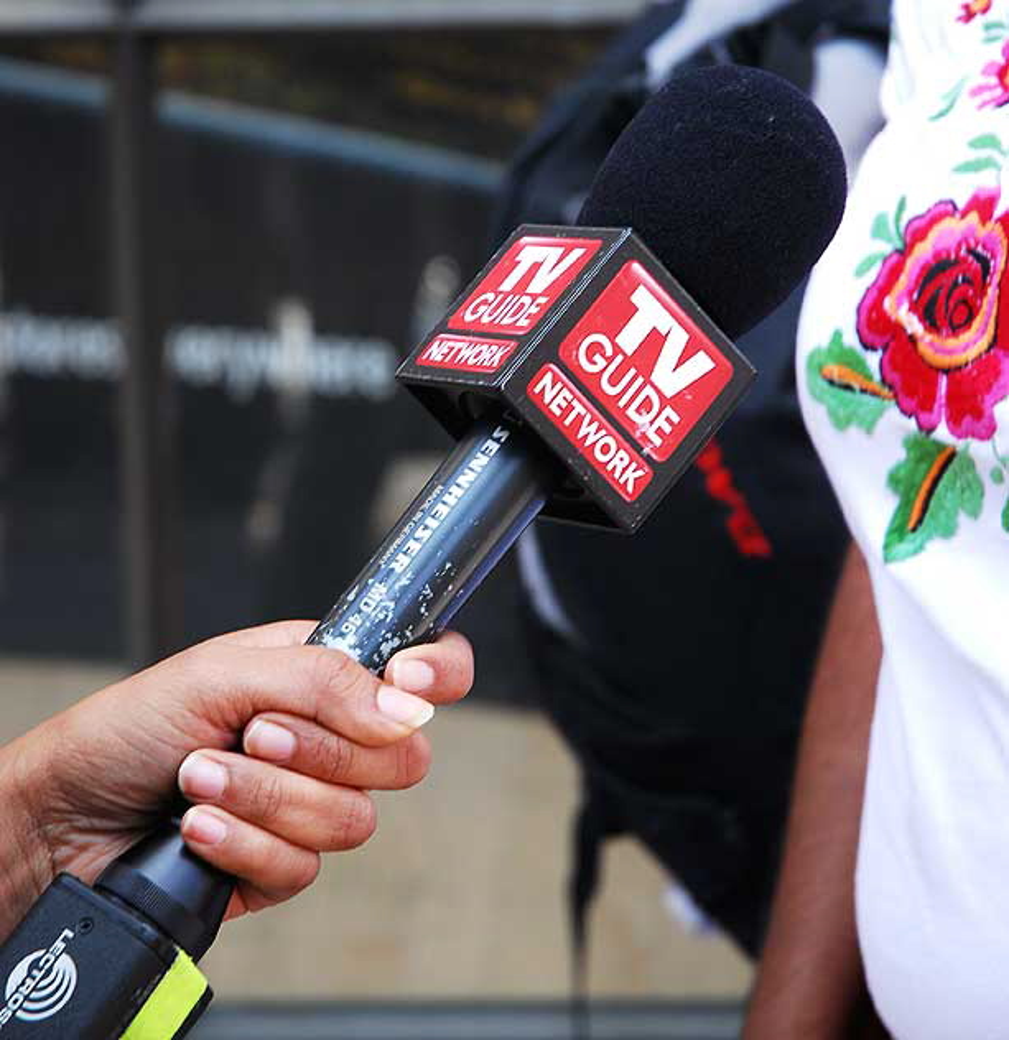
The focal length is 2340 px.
- need width of the black foam windscreen
[centimeters] Round it.
- approx. 8 cm
- How much does the black microphone handle measure along its longest side? [centimeters] Round it.
- approx. 17 cm
- What's the as-the-crow-flies distance from the black microphone handle near (x=372, y=634) to the black foam windscreen near (x=726, y=188)? [centimeters] Round it.
- approx. 18 cm
